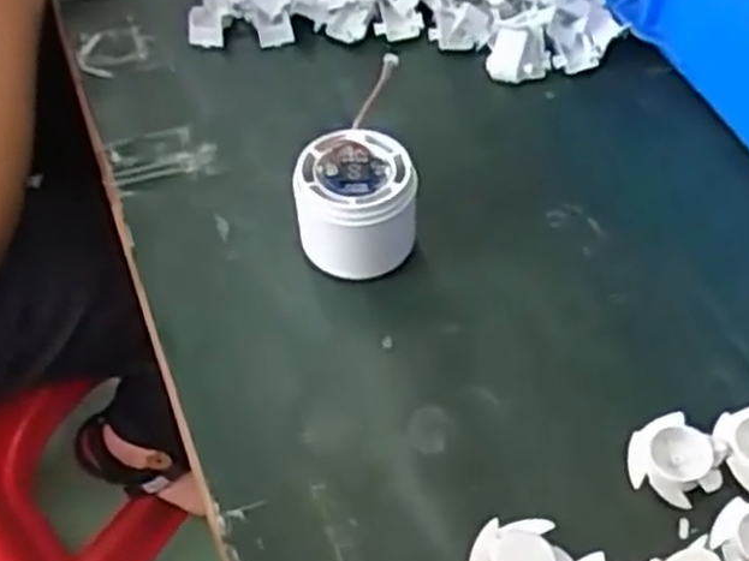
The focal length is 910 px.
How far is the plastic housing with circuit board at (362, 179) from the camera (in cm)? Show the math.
Endpoints: (384, 55), (413, 250)
Actual size ~ 10.0 cm
Size in the image = sqrt((413 - 384)**2 + (250 - 55)**2) = 197 px
Depth = focal length * actual size / size in the image = 910 * 10.0 / 197 = 46.2 cm
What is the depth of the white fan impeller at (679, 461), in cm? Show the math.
Endpoints: (676, 411), (676, 507)
Actual size ~ 4.2 cm
Size in the image = 507 - 411 = 96 px
Depth = focal length * actual size / size in the image = 910 * 4.2 / 96 = 39.8 cm
